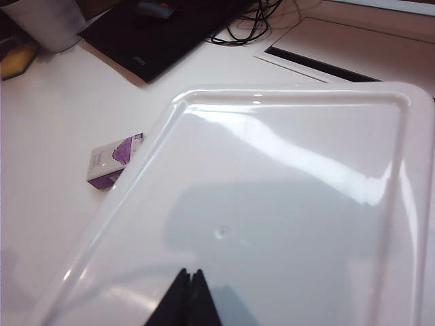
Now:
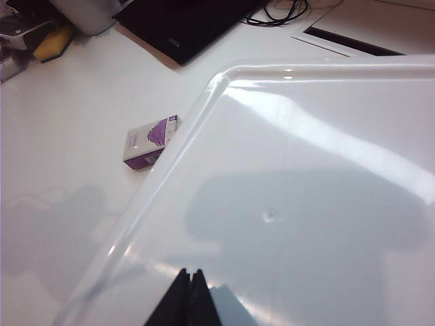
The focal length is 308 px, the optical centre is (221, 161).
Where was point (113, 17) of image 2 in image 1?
[78, 34]
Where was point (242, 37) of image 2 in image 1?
[207, 56]
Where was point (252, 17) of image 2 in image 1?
[216, 36]
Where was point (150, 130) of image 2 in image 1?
[115, 149]
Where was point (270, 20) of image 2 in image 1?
[233, 39]
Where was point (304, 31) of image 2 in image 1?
[266, 51]
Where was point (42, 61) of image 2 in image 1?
[4, 78]
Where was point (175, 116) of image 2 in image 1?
[141, 134]
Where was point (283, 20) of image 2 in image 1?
[245, 39]
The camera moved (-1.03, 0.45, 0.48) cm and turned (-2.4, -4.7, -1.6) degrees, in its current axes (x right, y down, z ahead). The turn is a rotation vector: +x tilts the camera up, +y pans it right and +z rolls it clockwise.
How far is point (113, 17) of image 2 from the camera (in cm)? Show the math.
Match in image 1: (78, 34)
Lens distortion: small
With the camera's turn undone = (78, 34) rotated by (2.4, 4.7, 1.6) degrees = (109, 20)
Parallax in x = 109 - 113 = -4 px, too small to triangulate
Depth: about 71.5 cm
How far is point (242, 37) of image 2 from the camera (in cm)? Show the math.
Match in image 1: (207, 56)
Lens distortion: small
With the camera's turn undone = (207, 56) rotated by (2.4, 4.7, 1.6) degrees = (235, 41)
Parallax in x = 235 - 242 = -7 px, too small to triangulate
Depth: about 49.8 cm
